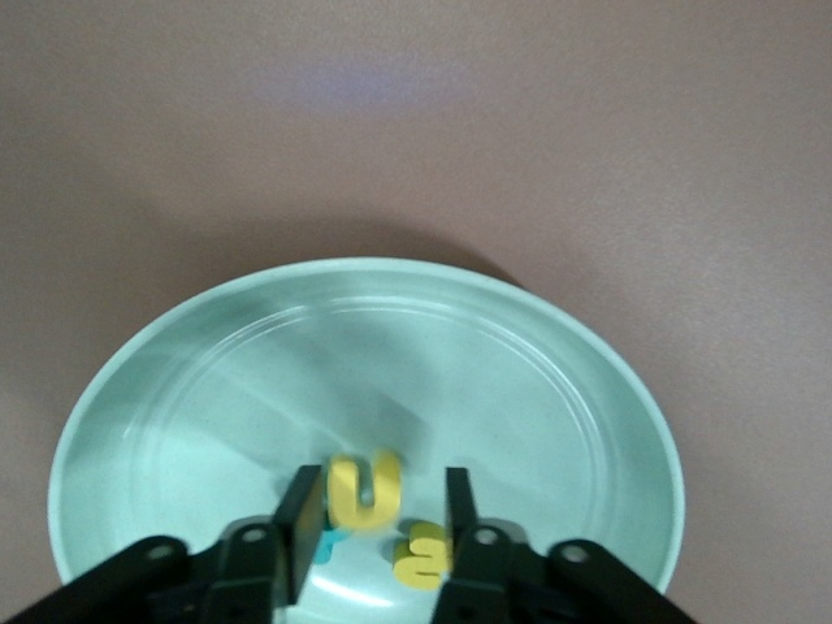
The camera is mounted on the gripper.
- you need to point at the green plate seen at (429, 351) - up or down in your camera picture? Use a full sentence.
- Judging by the wrist camera, the tool tip reaches alignment with the green plate seen at (429, 351) by moving up.
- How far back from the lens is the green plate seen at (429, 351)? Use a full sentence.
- From the viewpoint of this photo, the green plate seen at (429, 351) is 0.157 m away.
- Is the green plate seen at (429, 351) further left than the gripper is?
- No.
